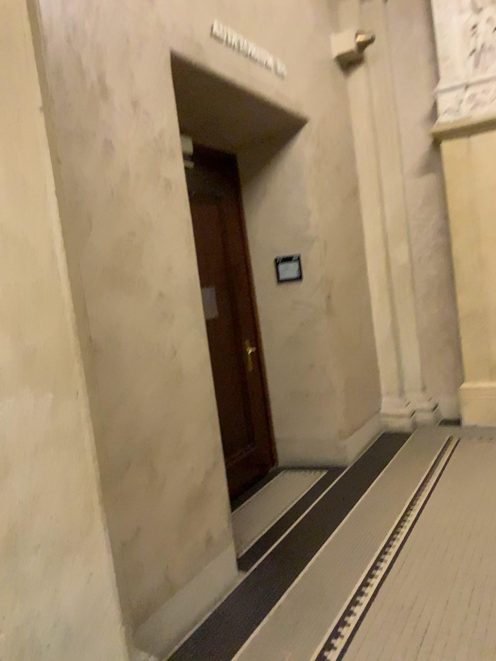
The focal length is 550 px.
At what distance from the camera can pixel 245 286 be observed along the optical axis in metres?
4.26

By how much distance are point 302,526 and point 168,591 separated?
1.16 meters

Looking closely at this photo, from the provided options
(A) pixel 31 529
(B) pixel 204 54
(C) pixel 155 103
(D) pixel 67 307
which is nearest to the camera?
(A) pixel 31 529

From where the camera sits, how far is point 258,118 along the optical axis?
12.5ft

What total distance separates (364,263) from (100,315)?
3283 millimetres

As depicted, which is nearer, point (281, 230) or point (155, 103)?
point (155, 103)

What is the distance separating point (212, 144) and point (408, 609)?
10.4ft

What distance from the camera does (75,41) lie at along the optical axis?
83.4 inches

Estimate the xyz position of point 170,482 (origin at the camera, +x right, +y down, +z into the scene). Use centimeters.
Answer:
(-35, 69, 245)

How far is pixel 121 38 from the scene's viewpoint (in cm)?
236

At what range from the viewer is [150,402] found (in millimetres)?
2371

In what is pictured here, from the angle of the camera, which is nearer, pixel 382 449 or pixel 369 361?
pixel 382 449

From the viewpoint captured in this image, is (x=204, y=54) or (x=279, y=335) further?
(x=279, y=335)

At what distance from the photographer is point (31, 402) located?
55.7 inches

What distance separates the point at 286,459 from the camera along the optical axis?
14.9ft

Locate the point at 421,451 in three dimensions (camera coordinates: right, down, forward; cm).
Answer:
(136, 98, 436)

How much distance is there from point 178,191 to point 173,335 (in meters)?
0.71

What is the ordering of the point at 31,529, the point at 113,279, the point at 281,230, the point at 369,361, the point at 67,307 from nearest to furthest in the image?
1. the point at 31,529
2. the point at 67,307
3. the point at 113,279
4. the point at 281,230
5. the point at 369,361

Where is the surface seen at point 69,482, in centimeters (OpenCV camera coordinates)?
(-49, 42, 150)

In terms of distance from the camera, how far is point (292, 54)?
399cm

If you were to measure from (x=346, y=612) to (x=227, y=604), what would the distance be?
562 mm

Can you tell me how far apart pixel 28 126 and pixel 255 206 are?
9.77 ft

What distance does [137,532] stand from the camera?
7.33 ft
